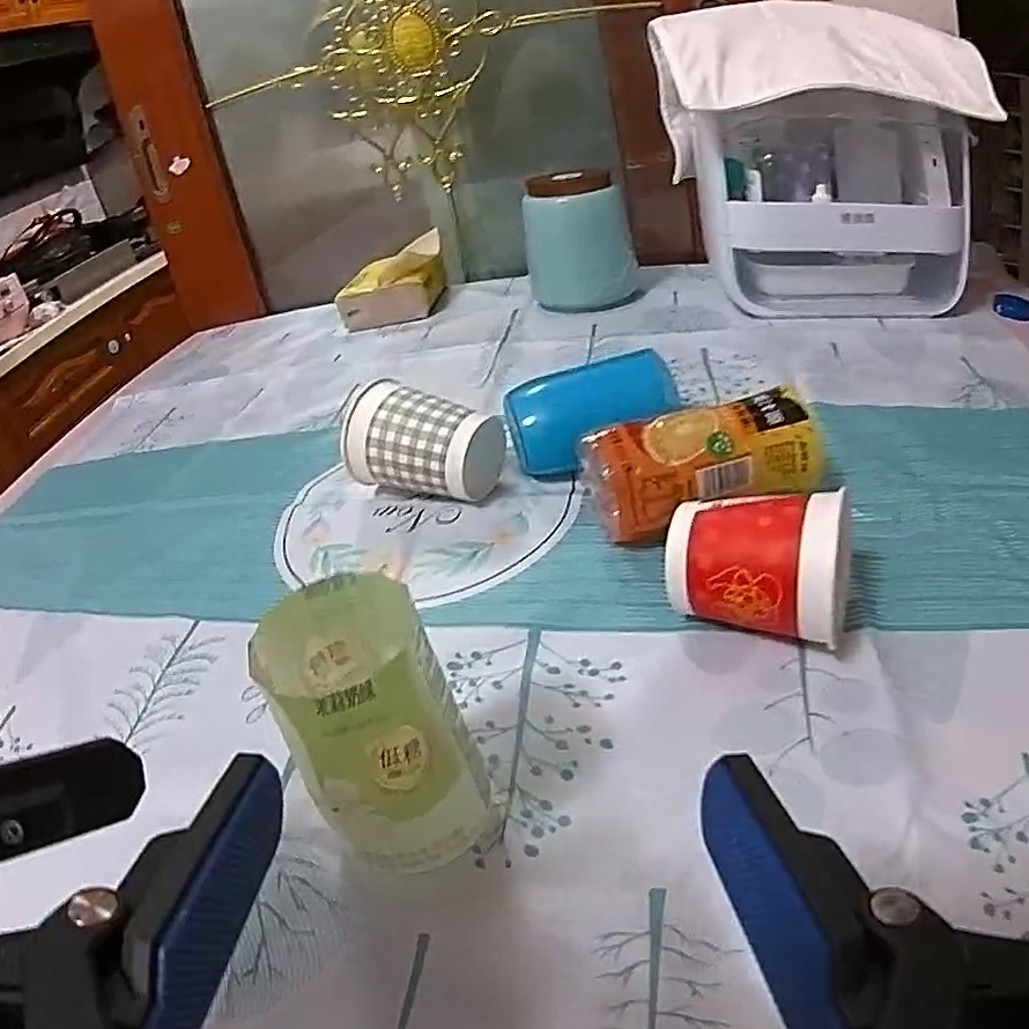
the blue cup seen at <549, 413> distance to camera	0.417 m.
the red cup seen at <762, 564> distance to camera	0.278 m.
estimated width of the red cup seen at <762, 564>	0.057 m.
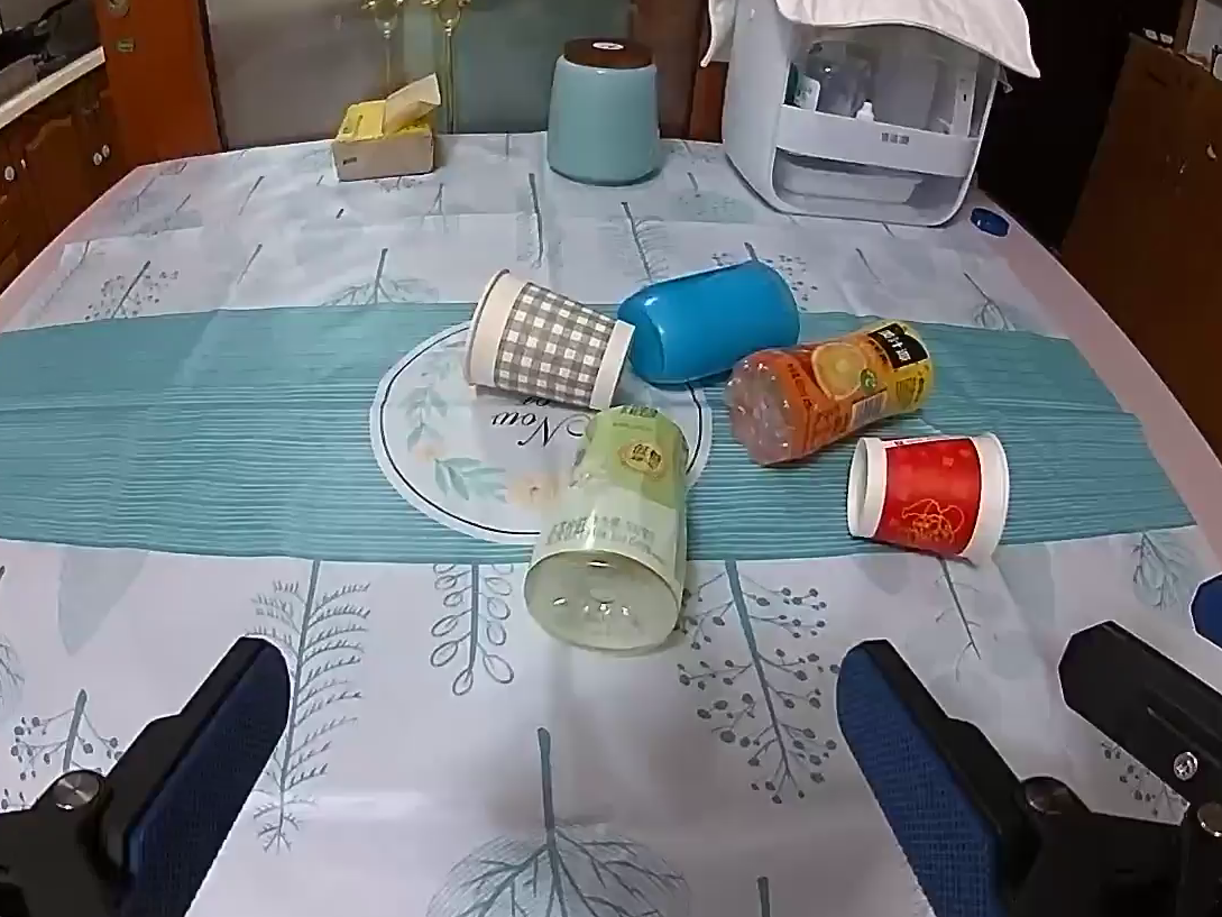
the teal jar distance to camera	0.571 m.
the red paper cup seen at <936, 497> distance to camera	0.306 m.
estimated width of the orange juice bottle	0.055 m.
